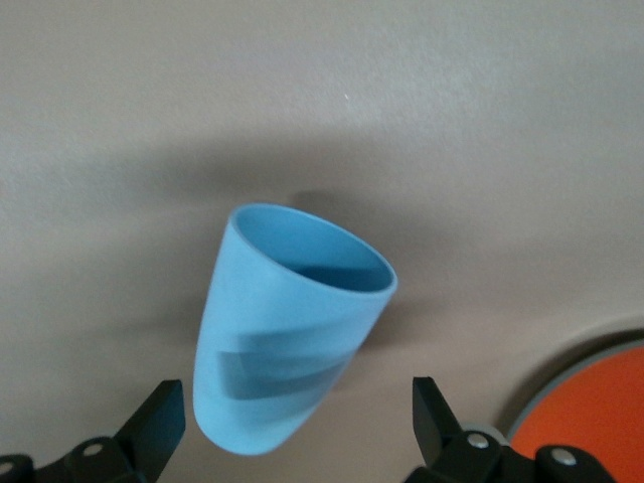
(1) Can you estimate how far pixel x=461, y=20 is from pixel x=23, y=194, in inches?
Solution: 9.3
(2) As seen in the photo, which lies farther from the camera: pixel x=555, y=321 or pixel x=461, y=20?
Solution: pixel x=555, y=321
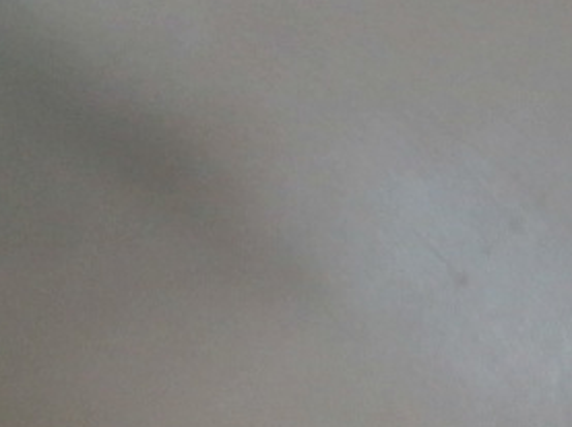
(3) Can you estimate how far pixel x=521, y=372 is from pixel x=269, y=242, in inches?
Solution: 6.9
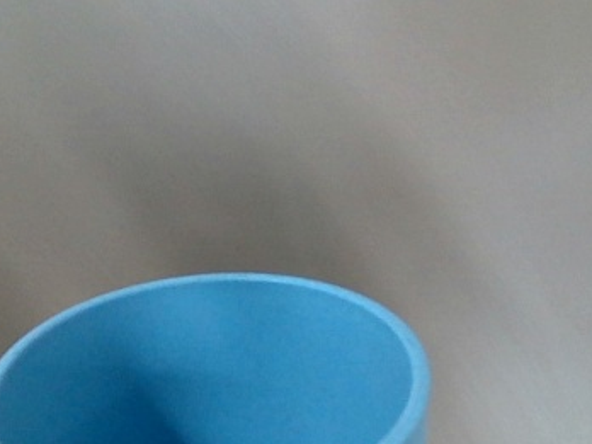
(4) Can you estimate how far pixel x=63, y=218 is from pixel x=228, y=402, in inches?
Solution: 6.7
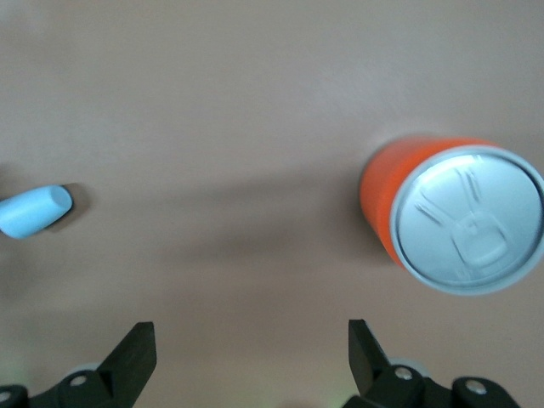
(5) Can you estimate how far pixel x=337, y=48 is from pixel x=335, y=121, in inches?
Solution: 4.4
